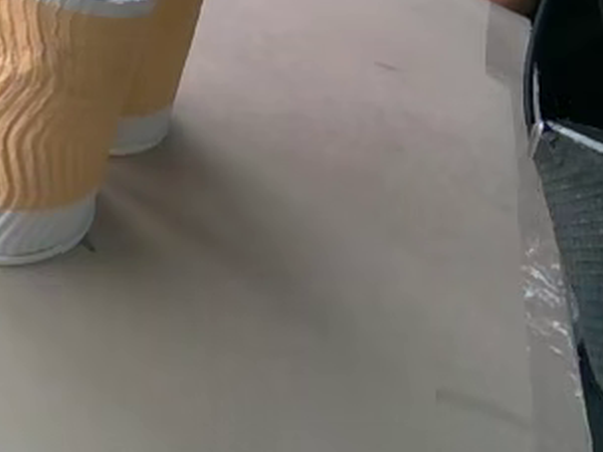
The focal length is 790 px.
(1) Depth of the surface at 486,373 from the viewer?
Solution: Close to 28.7 cm.
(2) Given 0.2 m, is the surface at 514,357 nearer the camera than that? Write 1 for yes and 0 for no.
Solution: 0
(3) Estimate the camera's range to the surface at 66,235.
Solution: It's 22.8 cm away.
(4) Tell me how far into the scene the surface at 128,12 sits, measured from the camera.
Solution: Somewhere near 19.7 cm.
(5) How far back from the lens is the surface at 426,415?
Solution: Looks like 25.6 cm.
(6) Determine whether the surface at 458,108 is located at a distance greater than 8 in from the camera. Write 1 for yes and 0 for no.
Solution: 1
